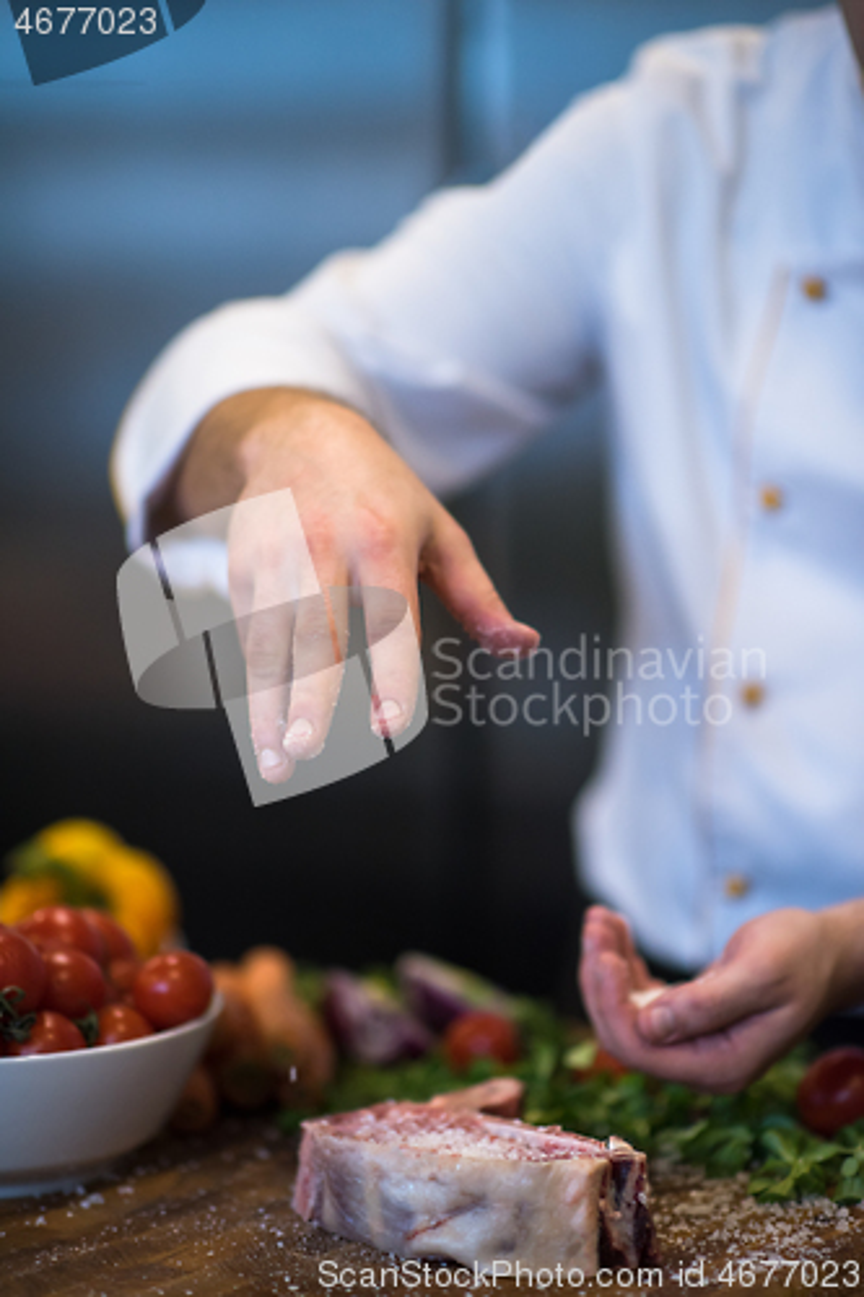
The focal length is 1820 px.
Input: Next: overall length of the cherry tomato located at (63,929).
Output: It measures roughly 4.3 cm.
